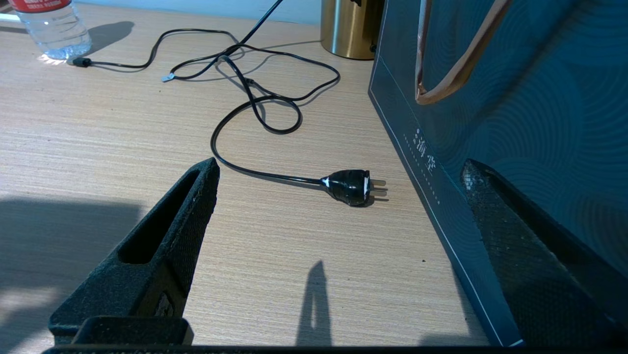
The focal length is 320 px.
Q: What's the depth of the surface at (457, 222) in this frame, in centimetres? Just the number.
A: 25.1
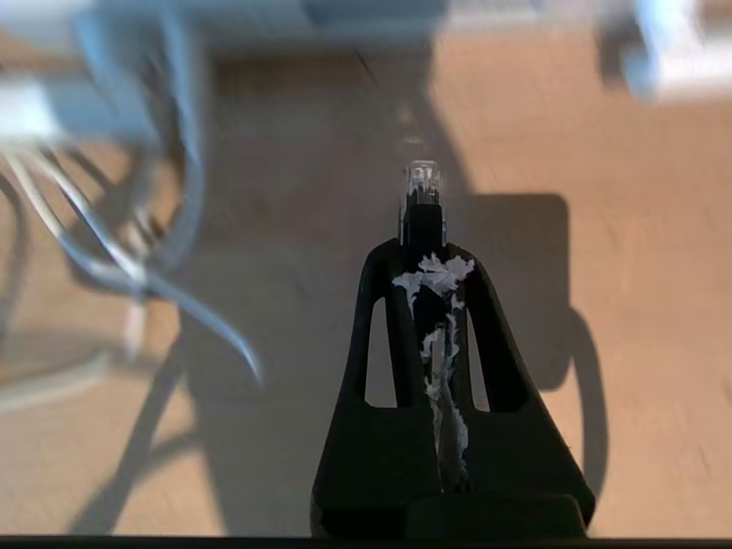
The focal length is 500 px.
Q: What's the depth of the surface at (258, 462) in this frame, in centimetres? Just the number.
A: 15.5
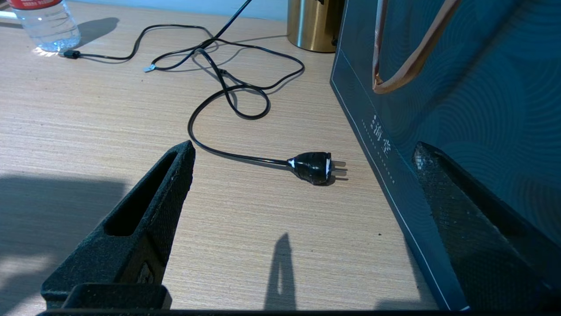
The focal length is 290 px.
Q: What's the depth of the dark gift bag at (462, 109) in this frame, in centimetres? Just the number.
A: 18.2
